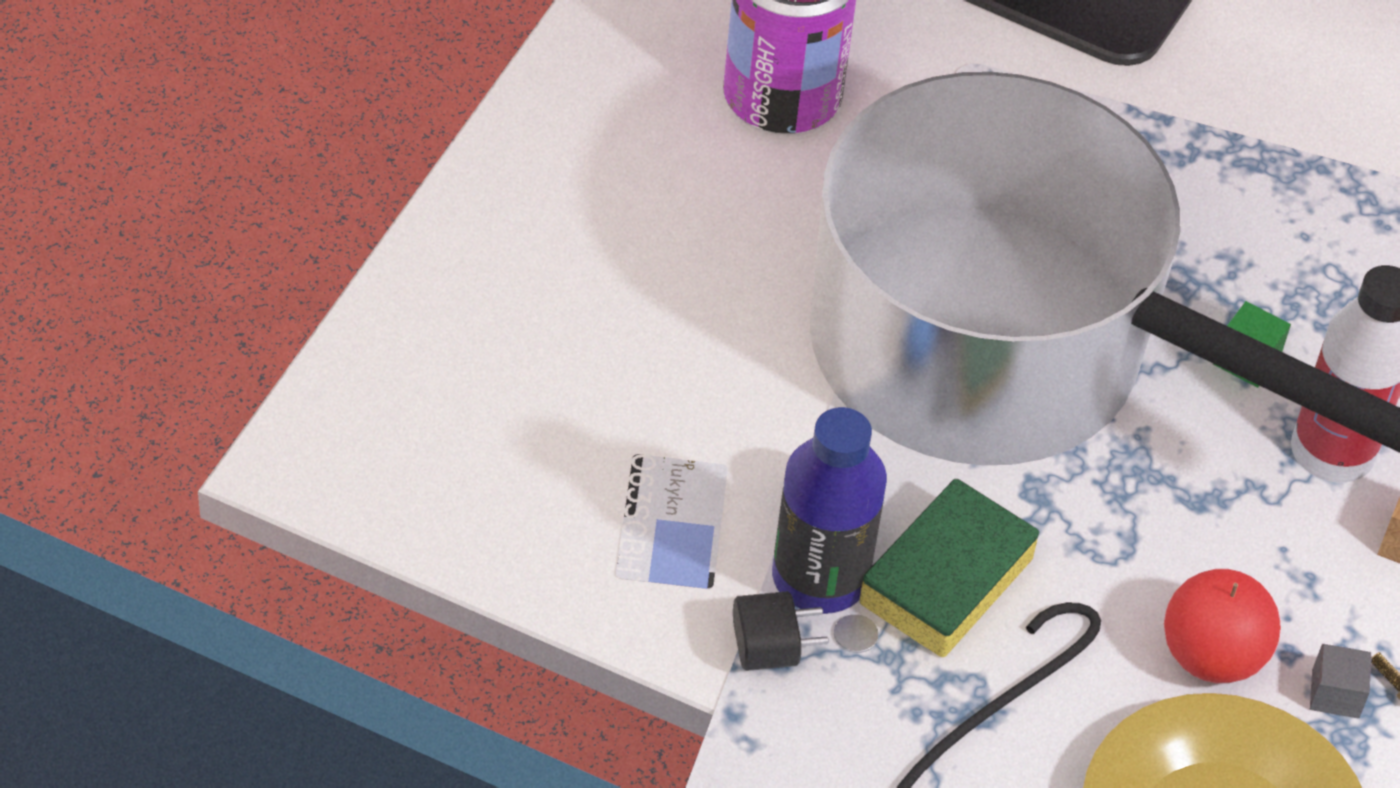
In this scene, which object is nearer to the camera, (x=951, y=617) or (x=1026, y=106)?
(x=951, y=617)

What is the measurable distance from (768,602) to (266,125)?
128.2 cm

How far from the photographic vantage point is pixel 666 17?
2.07 meters

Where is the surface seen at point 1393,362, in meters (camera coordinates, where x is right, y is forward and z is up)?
(0.377, 1.793, 0.017)

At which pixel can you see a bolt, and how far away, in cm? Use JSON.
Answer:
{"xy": [1387, 670], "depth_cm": 178.4}

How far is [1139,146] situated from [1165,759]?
1.177ft

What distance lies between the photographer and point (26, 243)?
282.4 cm

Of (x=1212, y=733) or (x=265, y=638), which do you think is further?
(x=1212, y=733)

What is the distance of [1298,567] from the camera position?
183.4 cm

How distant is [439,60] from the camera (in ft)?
9.80

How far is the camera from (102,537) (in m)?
2.64

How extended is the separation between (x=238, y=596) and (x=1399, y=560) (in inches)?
42.65

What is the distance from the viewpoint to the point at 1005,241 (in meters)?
1.97

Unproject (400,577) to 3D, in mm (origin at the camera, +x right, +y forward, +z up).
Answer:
(-163, 1796, -100)

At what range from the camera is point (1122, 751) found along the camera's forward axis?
1733 millimetres

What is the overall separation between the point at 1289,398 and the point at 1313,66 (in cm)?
39.2

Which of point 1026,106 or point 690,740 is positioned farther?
point 690,740

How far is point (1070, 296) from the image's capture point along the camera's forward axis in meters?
1.94
